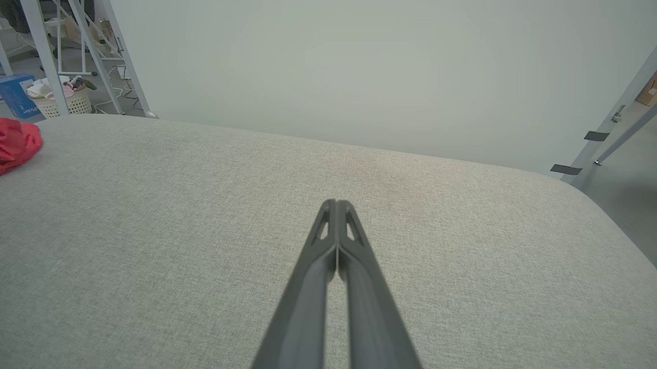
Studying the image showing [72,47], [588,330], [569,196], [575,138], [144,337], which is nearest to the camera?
[144,337]

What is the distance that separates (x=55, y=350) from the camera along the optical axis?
0.588 feet

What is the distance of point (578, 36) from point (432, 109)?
0.276 m

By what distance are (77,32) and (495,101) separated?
9.562 feet

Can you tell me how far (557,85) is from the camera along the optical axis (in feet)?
1.594

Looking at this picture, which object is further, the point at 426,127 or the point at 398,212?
the point at 426,127

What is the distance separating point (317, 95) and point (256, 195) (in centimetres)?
38.4

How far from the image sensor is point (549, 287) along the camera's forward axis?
0.794 feet

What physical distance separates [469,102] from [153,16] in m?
0.770

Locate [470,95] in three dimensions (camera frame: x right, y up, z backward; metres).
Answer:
(0.307, 0.190, -0.536)

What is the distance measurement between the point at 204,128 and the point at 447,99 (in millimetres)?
511

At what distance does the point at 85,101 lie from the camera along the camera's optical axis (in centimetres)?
124.6

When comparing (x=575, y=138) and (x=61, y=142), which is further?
(x=575, y=138)

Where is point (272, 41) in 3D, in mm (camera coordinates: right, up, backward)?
(-123, 321, -565)

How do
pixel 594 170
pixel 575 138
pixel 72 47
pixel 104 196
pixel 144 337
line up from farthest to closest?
pixel 72 47 > pixel 594 170 > pixel 575 138 > pixel 104 196 > pixel 144 337

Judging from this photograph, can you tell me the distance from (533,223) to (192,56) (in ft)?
2.570

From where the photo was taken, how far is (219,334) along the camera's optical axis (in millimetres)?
195

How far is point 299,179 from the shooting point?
0.350 m

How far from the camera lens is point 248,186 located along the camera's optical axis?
1.071 feet

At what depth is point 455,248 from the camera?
0.272 metres

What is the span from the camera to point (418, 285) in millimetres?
234

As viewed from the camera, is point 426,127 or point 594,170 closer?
point 426,127

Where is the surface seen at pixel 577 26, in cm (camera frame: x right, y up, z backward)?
(44.6, 28.0, -42.1)
